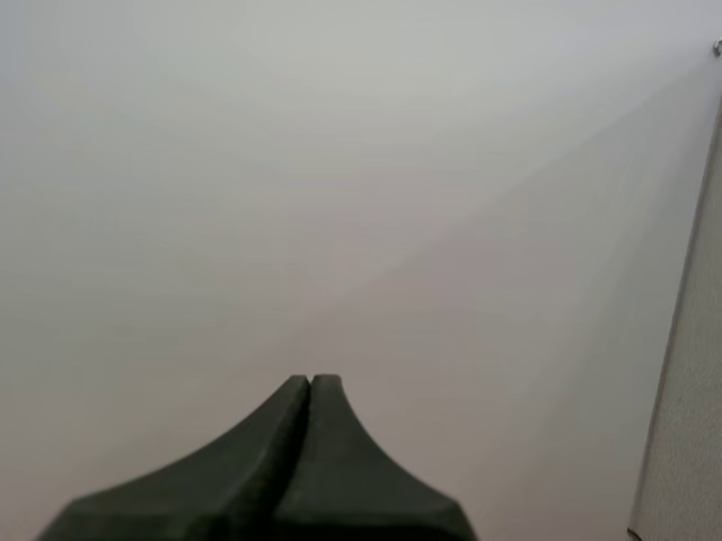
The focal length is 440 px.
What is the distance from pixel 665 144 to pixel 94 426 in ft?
2.303

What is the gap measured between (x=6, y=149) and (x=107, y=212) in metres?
0.106

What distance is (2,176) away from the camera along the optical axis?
423 millimetres

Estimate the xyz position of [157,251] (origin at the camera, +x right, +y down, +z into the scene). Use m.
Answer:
(-0.214, -0.024, 0.450)

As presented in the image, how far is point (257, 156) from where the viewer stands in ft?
1.434

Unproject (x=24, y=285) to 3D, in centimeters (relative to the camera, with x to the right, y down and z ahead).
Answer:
(-35.2, 1.1, 44.8)

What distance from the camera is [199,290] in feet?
1.516

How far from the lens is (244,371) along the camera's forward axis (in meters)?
0.485

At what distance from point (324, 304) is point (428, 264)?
121 millimetres

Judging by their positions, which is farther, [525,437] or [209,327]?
[525,437]

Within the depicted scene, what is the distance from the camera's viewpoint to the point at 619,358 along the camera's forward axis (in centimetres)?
51.6

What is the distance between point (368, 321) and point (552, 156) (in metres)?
0.265

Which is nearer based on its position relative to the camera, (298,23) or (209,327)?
(298,23)

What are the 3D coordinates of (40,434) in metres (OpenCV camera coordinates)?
(-0.362, 0.179, 0.484)

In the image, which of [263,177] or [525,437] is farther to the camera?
[525,437]

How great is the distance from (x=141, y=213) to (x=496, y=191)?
36.8cm

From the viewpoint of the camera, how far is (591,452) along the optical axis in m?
0.541

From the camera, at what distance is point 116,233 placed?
1.455 ft

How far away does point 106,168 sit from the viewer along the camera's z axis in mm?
429

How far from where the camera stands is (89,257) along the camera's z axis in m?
0.447

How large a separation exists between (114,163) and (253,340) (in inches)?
8.93
